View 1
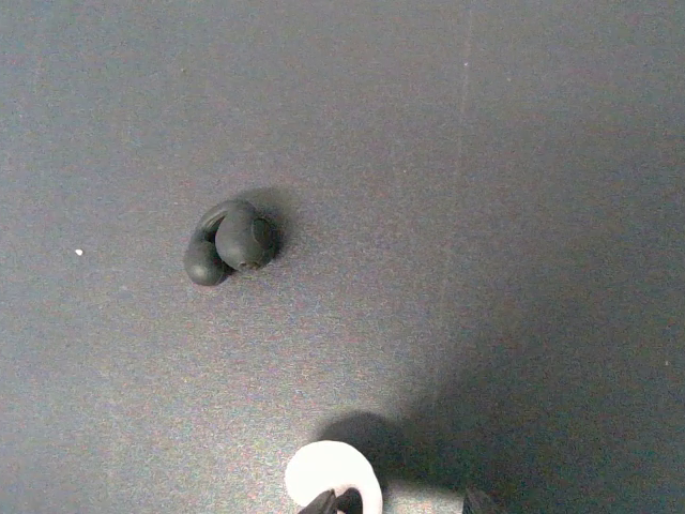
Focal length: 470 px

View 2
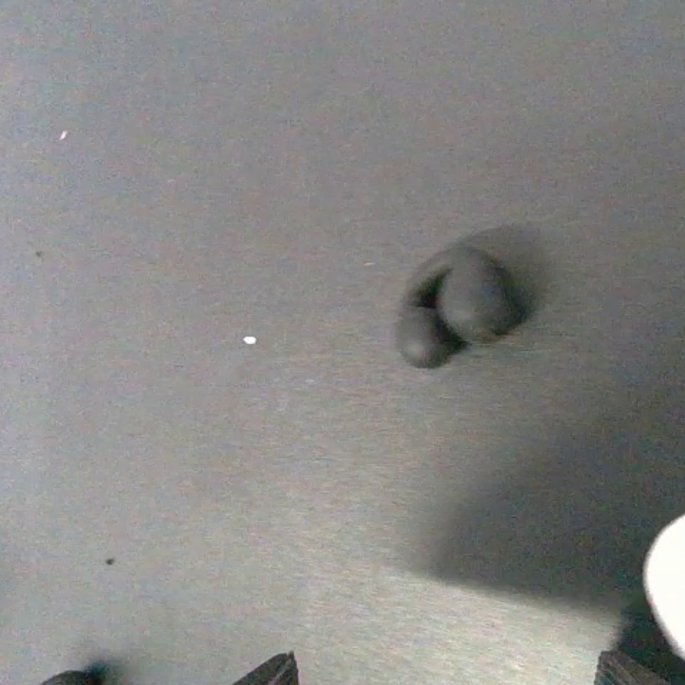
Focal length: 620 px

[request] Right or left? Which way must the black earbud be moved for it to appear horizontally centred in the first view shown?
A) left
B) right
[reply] B) right
